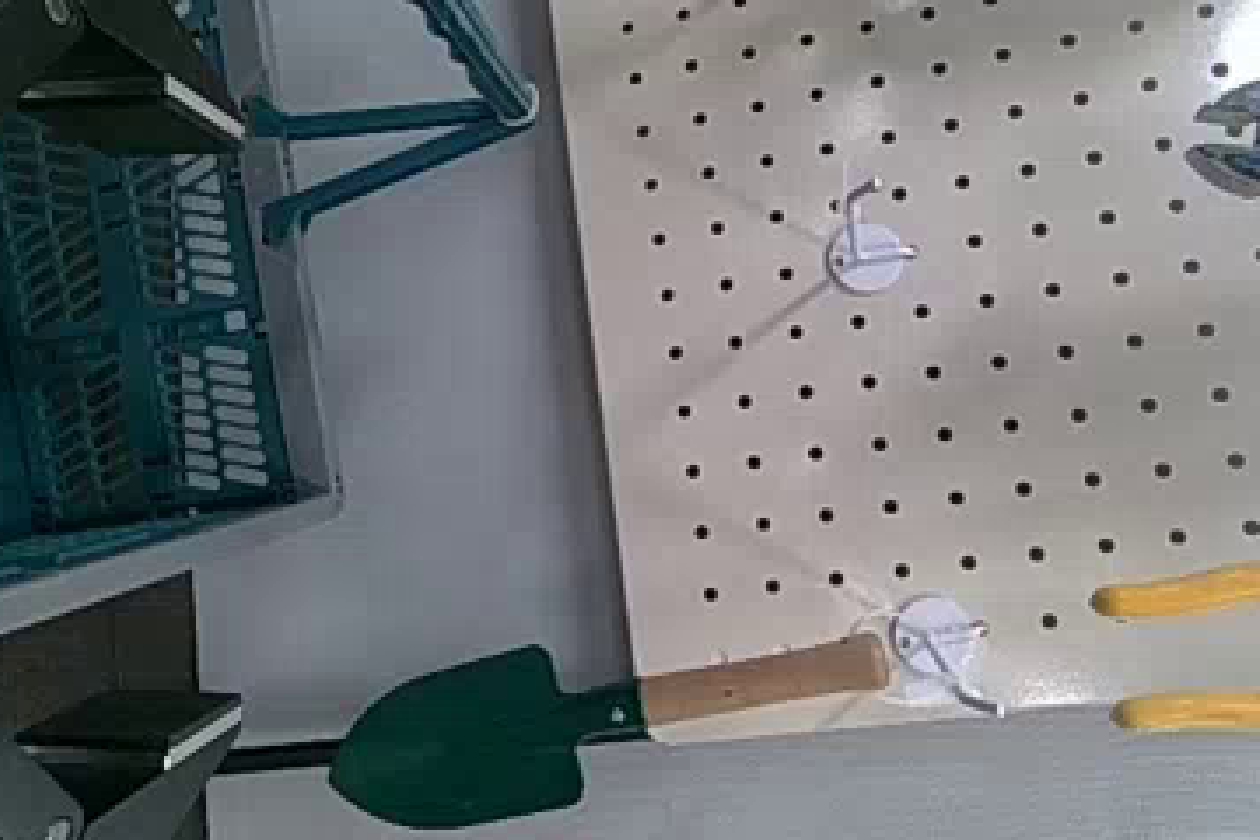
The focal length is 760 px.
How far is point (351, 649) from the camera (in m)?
0.41
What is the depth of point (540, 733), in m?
0.29
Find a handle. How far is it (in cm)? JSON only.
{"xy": [838, 666], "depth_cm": 26.6}
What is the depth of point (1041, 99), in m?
0.35
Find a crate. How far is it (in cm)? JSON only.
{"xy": [138, 313], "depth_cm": 32.3}
